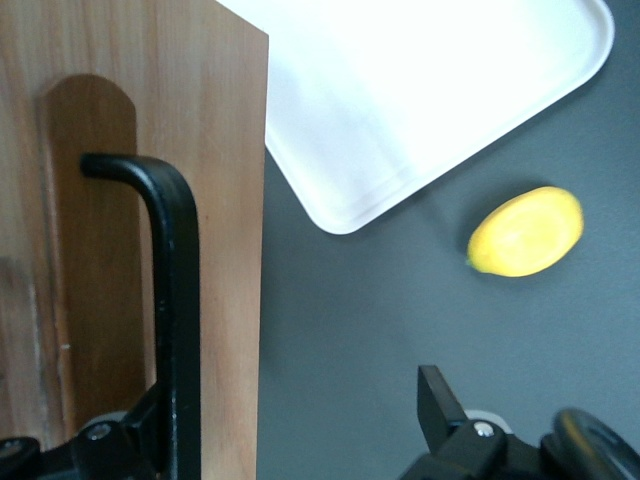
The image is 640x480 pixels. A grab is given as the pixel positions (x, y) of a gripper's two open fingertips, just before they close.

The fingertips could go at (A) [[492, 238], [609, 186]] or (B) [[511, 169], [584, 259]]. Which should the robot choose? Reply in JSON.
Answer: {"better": "B", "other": "finger_hits_object"}

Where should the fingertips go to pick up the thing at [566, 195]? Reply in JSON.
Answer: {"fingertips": [[489, 194], [552, 270]]}

